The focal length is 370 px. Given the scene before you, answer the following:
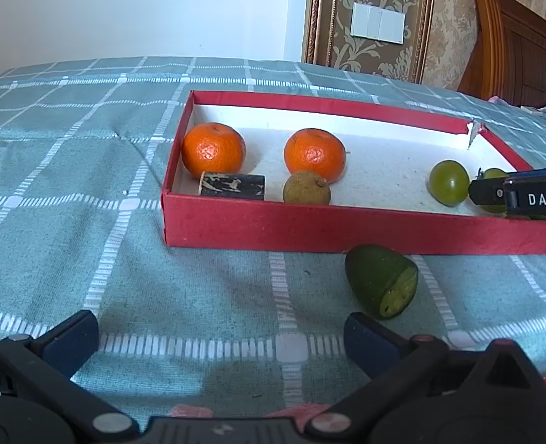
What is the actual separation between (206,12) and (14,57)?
472 mm

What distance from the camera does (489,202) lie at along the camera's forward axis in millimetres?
221

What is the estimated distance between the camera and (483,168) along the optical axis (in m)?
0.35

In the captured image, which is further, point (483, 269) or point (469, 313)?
point (483, 269)

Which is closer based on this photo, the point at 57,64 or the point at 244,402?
the point at 244,402

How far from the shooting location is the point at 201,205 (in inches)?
7.10

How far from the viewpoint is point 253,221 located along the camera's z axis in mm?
188

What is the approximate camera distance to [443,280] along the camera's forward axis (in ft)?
0.67

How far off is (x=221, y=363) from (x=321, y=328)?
4.8cm

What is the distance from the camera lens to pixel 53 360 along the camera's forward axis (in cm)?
9.3

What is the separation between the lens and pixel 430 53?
3.370ft

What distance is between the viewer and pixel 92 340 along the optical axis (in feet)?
0.42

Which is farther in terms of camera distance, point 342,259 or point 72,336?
point 342,259

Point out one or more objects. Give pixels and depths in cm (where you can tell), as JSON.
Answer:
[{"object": "brown round fruit", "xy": [306, 187], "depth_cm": 21.8}, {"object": "green checked bedspread", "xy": [32, 209], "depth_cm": 20.7}, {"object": "red box", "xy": [333, 229], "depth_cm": 19.5}, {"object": "cut green fruit", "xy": [383, 280], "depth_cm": 16.5}, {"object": "wooden headboard", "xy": [533, 44]}]

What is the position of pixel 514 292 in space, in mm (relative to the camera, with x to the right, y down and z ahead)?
(158, 44, 201)

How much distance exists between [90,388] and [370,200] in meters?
0.21

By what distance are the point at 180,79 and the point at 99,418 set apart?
493 mm

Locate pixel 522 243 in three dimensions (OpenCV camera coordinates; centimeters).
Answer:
(17.9, 1.4, 22.2)
